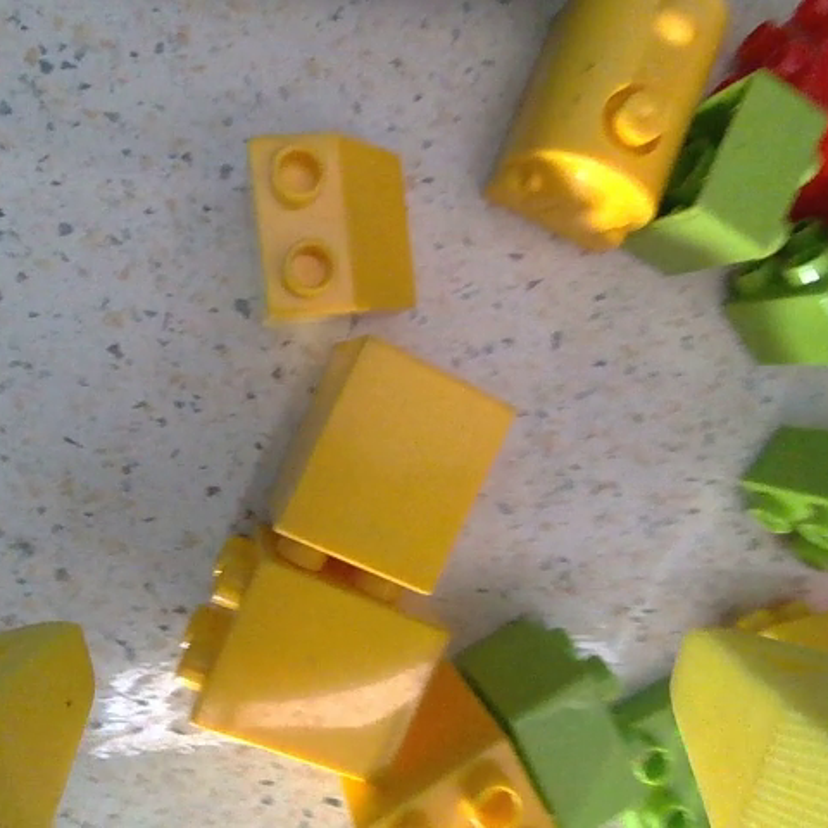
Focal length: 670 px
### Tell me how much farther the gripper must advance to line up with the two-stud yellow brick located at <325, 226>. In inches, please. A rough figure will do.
around 2 in

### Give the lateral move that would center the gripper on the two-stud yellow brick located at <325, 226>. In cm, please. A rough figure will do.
left 1 cm

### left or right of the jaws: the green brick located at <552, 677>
right

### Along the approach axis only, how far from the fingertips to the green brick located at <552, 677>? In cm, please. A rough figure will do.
around 3 cm

